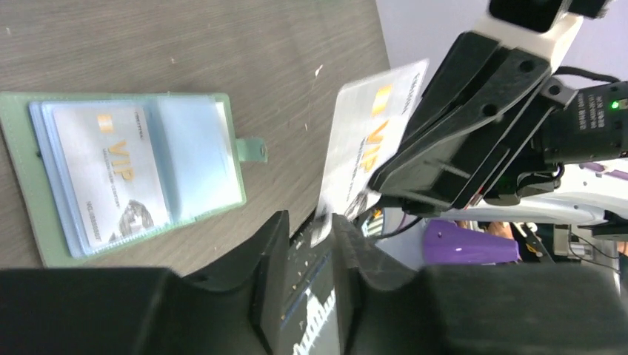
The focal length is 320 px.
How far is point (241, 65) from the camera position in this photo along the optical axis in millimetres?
318

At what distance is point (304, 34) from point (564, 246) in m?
0.942

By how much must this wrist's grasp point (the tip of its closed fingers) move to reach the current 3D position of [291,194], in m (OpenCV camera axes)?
(-0.023, 0.000, 0.229)

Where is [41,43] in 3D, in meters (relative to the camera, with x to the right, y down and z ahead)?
(-0.160, -0.080, 0.186)

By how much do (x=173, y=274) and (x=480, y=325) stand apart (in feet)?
0.114

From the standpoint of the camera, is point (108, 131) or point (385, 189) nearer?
point (385, 189)

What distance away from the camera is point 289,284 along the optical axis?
14.50 inches

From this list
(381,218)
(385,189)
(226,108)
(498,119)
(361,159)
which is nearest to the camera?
(361,159)

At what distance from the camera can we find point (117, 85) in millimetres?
220

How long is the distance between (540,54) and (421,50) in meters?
0.521

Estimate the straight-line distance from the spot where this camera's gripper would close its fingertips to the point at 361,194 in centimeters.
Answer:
3.3

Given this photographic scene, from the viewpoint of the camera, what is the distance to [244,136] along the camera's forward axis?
12.52 inches

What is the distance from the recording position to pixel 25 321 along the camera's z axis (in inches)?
1.22

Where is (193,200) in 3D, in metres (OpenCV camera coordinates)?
(-0.096, 0.017, 0.256)

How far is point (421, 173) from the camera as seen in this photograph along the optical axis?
182 mm

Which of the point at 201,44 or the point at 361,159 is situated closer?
the point at 361,159

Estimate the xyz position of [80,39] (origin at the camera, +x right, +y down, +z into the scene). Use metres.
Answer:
(-0.150, -0.089, 0.203)

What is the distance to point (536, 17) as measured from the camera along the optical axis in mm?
189

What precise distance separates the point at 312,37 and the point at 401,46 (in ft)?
1.044

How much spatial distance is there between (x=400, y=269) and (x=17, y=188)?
21.0 cm

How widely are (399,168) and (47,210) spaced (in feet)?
0.659

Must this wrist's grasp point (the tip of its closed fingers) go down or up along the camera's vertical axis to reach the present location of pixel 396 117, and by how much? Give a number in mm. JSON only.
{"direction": "up", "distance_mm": 45}

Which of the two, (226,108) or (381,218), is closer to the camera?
(226,108)

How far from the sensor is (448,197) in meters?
0.205

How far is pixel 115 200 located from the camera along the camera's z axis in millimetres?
207

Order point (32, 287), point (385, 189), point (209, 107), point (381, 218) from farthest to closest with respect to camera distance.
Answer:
point (381, 218), point (209, 107), point (385, 189), point (32, 287)

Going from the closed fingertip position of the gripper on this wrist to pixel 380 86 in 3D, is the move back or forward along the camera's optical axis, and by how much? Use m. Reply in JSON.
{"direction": "back", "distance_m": 0.029}
